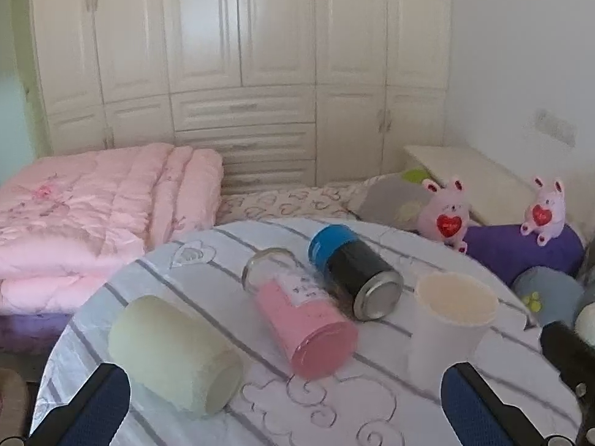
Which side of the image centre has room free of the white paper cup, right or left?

Left.

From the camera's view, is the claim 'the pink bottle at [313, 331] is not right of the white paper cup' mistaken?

No.

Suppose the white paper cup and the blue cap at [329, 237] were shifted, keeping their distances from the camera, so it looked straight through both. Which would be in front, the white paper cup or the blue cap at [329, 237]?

The white paper cup.

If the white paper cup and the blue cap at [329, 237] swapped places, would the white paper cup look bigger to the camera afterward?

No.

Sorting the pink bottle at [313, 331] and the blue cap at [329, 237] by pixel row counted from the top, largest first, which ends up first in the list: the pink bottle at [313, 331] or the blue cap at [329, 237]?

The pink bottle.

